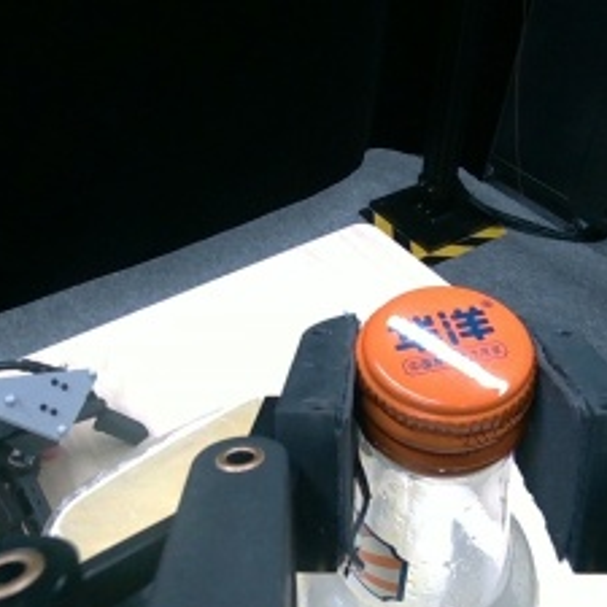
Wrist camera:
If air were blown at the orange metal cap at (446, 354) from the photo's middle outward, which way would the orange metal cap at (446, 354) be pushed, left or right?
Right
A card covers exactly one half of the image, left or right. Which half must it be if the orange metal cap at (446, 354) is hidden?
Right
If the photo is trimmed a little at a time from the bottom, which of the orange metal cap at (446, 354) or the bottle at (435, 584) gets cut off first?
The bottle
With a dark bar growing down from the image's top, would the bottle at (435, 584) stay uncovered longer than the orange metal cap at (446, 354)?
Yes
